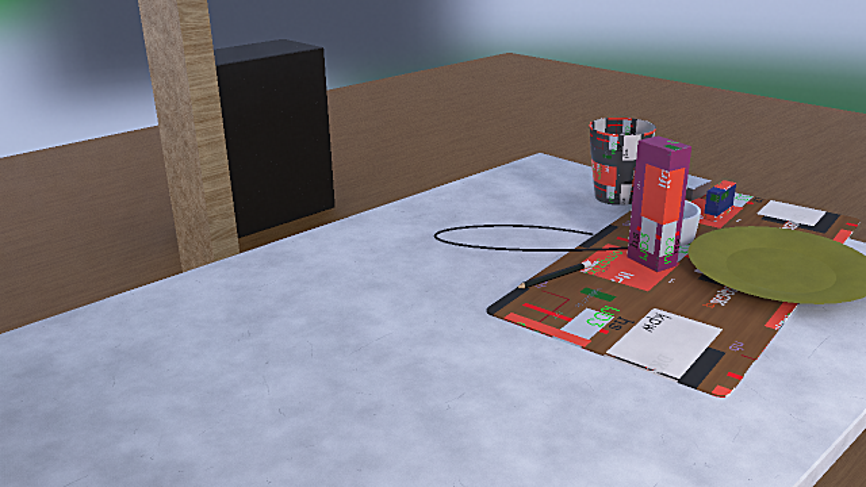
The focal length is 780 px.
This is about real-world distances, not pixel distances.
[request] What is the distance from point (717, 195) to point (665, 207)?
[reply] approximately 208 mm
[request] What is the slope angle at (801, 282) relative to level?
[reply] approximately 0°
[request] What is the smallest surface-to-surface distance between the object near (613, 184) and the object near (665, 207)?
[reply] approximately 152 mm
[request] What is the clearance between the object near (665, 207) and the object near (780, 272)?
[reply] approximately 13 mm
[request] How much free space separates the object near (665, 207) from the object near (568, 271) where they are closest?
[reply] approximately 59 mm
